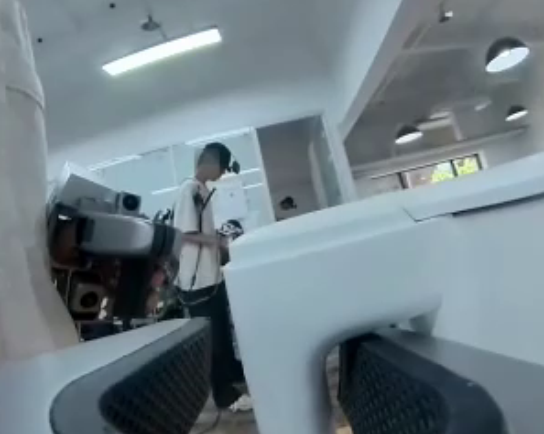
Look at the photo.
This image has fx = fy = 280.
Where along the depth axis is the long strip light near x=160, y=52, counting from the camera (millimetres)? Depth: 2239 mm.
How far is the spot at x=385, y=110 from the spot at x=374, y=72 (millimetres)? They're about 2992 mm apart.
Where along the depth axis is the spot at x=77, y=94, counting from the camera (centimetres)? I'd say 346.3 cm.
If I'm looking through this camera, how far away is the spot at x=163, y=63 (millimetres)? It's about 3330 mm away.
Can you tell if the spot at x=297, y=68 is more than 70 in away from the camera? Yes
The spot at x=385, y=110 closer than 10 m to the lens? Yes
